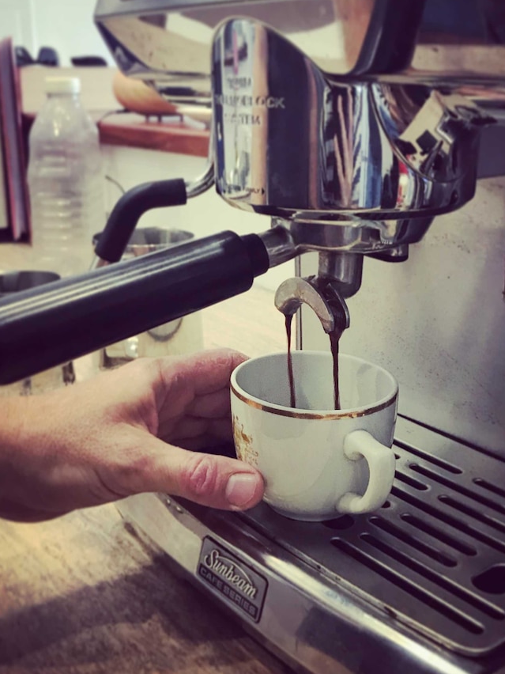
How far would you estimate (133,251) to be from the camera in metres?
0.59

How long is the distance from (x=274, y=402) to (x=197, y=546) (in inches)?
3.3

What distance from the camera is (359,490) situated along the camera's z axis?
36cm

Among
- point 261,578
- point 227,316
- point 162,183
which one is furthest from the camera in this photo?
point 227,316

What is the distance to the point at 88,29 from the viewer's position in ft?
9.91

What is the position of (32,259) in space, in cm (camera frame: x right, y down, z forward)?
(-31, -11, 112)

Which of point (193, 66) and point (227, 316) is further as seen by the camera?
point (227, 316)

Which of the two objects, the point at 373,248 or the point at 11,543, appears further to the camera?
the point at 11,543

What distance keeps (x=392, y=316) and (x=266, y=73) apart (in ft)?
0.63

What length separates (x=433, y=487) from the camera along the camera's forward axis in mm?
401

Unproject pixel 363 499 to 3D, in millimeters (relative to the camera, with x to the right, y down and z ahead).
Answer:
(48, 70, 347)

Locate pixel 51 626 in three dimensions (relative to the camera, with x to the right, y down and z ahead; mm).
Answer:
(-92, 132, 375)

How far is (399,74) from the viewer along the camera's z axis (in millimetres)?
304

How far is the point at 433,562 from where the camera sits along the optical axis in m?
0.34

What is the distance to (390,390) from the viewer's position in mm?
379

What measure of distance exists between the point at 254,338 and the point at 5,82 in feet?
2.39

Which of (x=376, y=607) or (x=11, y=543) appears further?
(x=11, y=543)

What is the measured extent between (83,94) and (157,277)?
4.21 feet

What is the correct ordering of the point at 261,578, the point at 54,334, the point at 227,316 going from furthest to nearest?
the point at 227,316 → the point at 261,578 → the point at 54,334

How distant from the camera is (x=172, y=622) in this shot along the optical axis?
377mm

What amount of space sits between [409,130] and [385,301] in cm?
16

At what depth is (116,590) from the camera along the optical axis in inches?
15.8

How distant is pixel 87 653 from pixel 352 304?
25cm
